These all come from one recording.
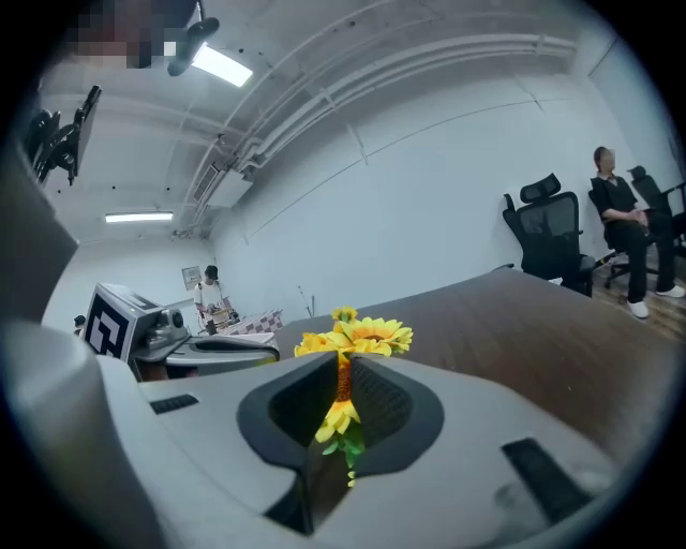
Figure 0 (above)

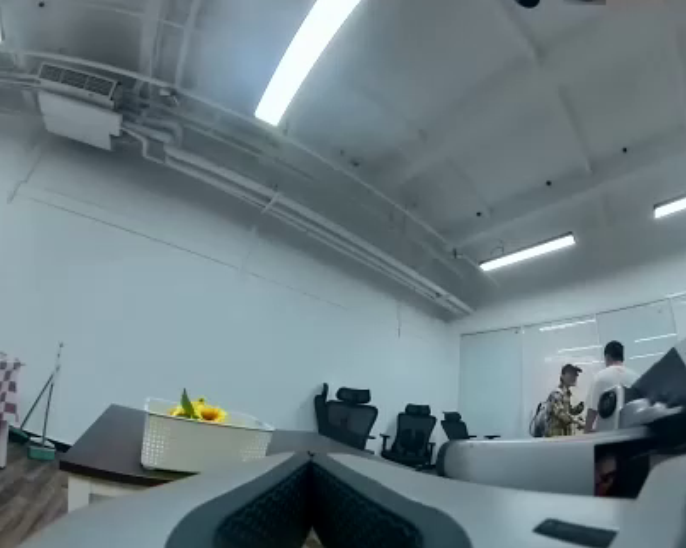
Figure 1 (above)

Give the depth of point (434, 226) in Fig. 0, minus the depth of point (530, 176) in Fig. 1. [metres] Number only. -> -1.37
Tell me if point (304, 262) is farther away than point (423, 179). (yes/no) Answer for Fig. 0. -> Yes.
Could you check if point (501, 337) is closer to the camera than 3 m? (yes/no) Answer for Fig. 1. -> No.
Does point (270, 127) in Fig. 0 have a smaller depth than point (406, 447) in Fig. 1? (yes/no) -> Yes.
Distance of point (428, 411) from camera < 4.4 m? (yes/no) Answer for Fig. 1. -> Yes.
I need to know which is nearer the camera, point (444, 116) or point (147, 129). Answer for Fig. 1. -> point (147, 129)
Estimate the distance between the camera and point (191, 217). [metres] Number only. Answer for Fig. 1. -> 2.40
